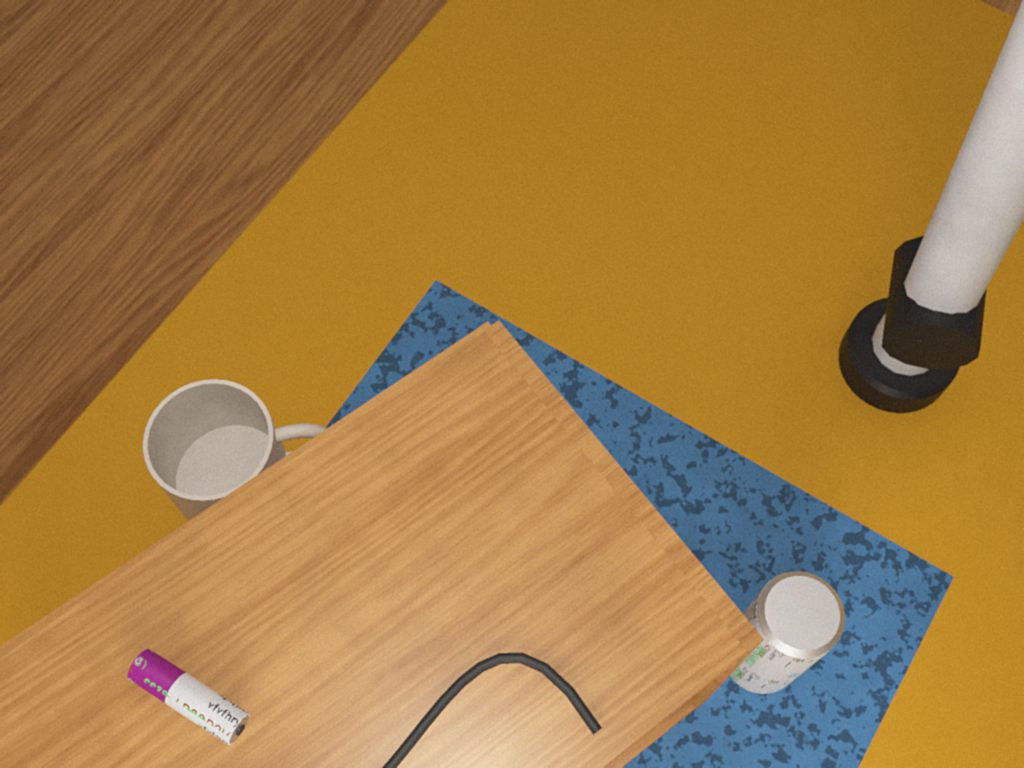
Find the real distance, not the image one, between the surface at (361, 154) and the mug @ (213, 442). Use a full sentence.
Answer: The surface at (361, 154) and the mug @ (213, 442) sit about 27.6 cm from each other.
At what distance from the camera does the mug @ (213, 442) appear? Use a full sentence.
Answer: The distance from the camera to the mug @ (213, 442) is 91.8 cm.
Estimate, in the real 3D scene, the distance from the battery @ (188, 696) to the can @ (790, 630). Use a full sentence.
Answer: The distance from the battery @ (188, 696) to the can @ (790, 630) is 34.8 cm.
What's the camera depth reading for the surface at (361, 154)? Tell me briefly.
Answer: The scene depth at the surface at (361, 154) is 102.5 cm.
Along the viewing direction, how far away is the battery @ (188, 696)? Tell me briefly.
Answer: The battery @ (188, 696) sits 63.0 cm from the camera.
